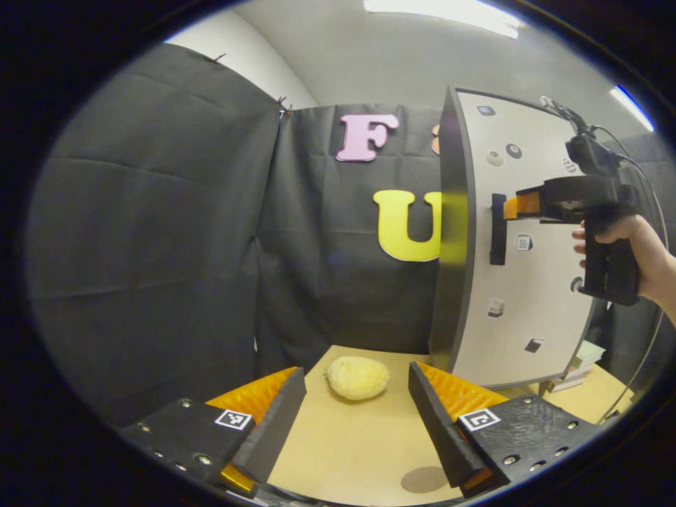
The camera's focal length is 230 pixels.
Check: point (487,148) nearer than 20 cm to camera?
no
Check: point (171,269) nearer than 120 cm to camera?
yes
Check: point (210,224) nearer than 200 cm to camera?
yes
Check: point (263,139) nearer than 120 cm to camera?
yes
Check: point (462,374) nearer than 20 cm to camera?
no
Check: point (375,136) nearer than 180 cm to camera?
yes
